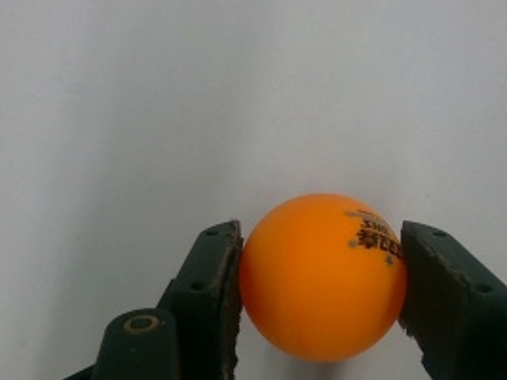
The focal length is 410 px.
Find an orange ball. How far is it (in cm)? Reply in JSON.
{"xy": [321, 266], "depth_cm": 7.6}
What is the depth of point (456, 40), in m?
0.144
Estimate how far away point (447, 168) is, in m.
0.141
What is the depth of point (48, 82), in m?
0.164
